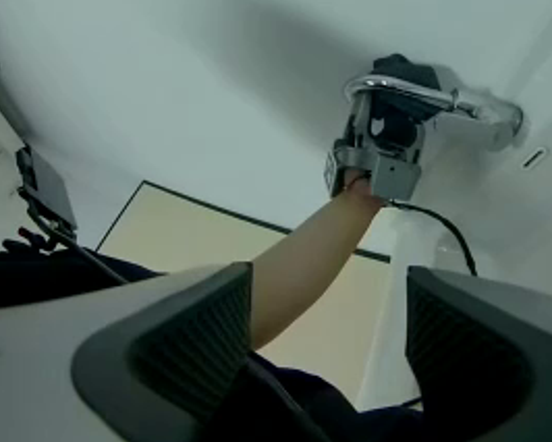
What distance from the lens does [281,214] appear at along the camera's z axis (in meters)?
1.125

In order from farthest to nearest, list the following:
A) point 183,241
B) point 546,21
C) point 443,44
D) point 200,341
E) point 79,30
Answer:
point 183,241
point 79,30
point 443,44
point 546,21
point 200,341

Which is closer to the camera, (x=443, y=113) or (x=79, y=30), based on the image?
(x=443, y=113)

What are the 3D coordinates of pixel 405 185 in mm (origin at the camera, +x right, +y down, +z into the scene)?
(176, -42, 404)

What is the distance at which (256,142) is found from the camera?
78.8cm

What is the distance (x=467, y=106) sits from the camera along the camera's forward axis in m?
0.375

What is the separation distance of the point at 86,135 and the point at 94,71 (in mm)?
517

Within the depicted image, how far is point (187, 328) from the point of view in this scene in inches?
3.61

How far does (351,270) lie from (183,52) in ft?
2.899

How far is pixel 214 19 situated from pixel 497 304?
0.588m

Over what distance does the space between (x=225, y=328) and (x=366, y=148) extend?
0.354 metres

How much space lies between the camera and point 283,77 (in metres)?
0.552

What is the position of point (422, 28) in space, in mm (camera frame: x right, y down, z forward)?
(205, -265, 348)

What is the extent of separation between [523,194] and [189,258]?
1112 mm

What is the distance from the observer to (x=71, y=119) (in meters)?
1.168

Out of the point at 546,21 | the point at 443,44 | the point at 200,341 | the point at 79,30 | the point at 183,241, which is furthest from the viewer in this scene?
the point at 183,241

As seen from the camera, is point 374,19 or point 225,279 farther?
point 374,19

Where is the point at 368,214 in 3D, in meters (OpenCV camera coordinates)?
(0.128, -0.005, 0.434)

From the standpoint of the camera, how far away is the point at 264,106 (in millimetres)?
653

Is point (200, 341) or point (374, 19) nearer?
point (200, 341)

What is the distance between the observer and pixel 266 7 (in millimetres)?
423

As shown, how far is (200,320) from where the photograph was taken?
0.097m

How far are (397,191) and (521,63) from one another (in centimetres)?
27.0
